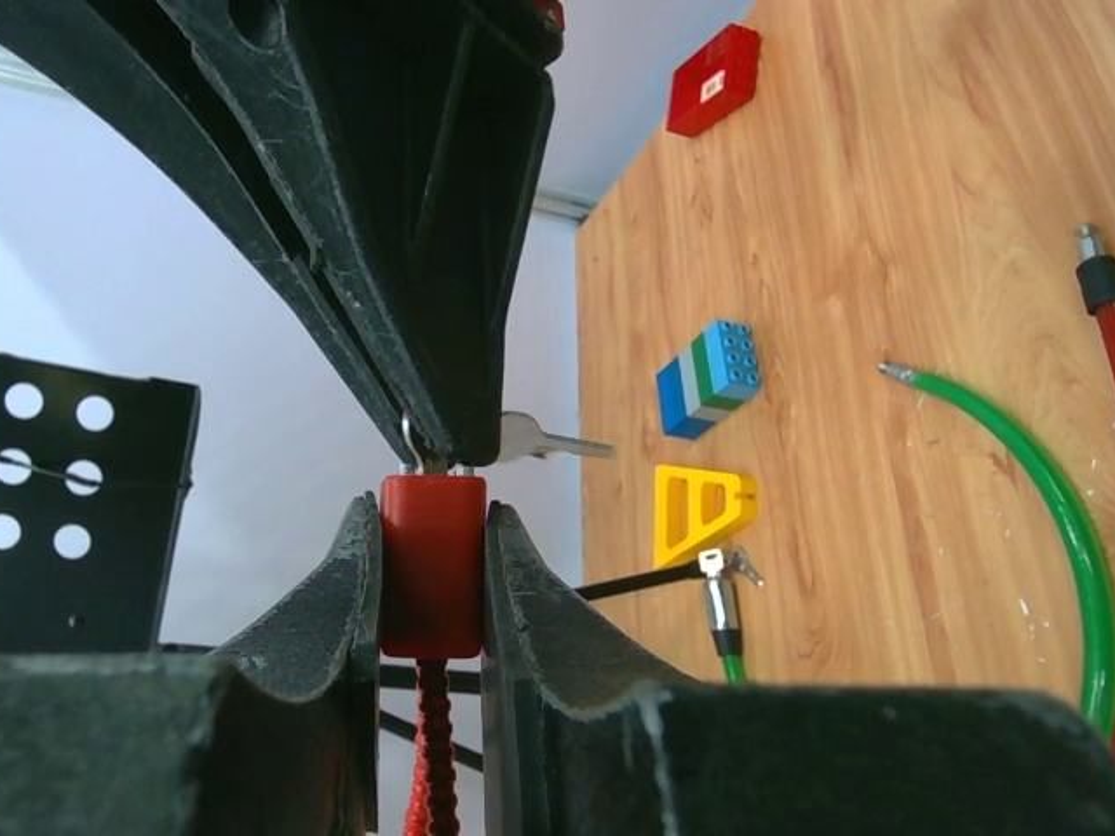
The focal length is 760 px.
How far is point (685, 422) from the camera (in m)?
0.658
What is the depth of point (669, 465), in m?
0.716
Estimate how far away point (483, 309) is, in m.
0.141
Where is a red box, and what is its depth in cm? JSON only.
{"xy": [715, 82], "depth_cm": 70.4}
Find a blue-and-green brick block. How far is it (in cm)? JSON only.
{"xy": [709, 382], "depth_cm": 62.3}
